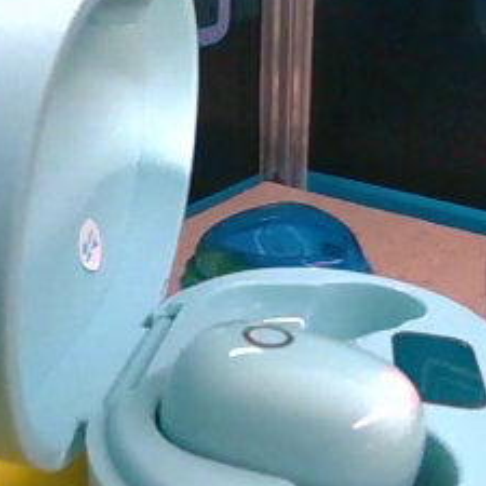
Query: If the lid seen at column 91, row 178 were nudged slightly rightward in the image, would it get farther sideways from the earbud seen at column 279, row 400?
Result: No
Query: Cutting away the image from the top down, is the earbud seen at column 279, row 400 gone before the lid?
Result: No
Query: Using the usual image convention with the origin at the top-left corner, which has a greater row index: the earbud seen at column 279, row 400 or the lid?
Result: The earbud
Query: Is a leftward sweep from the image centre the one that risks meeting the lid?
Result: Yes
